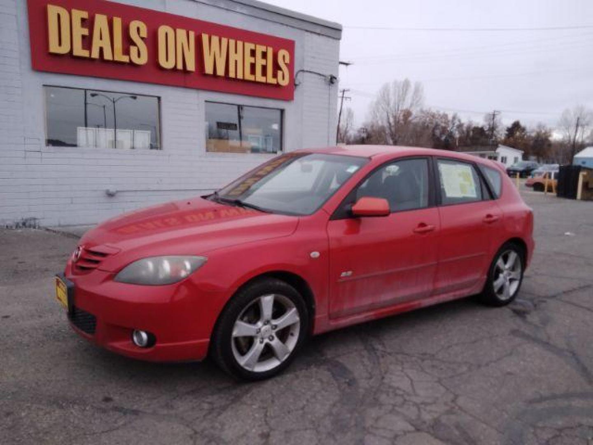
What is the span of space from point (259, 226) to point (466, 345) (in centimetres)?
203

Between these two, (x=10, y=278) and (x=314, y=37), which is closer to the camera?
(x=10, y=278)

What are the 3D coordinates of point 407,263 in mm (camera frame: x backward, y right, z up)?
(-3676, 894, -335)

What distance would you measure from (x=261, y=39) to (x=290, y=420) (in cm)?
920

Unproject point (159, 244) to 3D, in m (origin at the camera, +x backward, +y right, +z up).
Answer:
(-2.78, -0.84, -0.13)

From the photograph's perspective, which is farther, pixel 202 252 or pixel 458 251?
pixel 458 251

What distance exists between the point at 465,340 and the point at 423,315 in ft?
1.95

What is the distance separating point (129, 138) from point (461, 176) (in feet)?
23.0

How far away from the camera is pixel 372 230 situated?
11.3 feet

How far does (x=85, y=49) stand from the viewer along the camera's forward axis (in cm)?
812

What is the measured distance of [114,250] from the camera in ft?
9.25

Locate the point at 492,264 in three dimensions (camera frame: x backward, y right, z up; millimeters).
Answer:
(-4480, 1931, -416)

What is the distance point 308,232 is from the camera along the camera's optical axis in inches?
124

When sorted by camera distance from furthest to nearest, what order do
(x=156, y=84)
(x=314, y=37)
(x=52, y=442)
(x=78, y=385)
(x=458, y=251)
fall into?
(x=314, y=37), (x=156, y=84), (x=458, y=251), (x=78, y=385), (x=52, y=442)

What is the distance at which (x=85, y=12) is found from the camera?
26.3 ft

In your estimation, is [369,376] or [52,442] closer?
[52,442]

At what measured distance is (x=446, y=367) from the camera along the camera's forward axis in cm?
332

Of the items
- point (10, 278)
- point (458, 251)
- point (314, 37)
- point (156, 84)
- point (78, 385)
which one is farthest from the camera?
point (314, 37)

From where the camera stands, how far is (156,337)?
2.66 metres

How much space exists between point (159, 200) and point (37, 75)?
3.14 m

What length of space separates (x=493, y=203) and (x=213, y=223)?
9.51ft

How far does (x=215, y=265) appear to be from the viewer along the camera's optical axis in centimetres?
273

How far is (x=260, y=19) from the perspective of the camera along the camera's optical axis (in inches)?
399
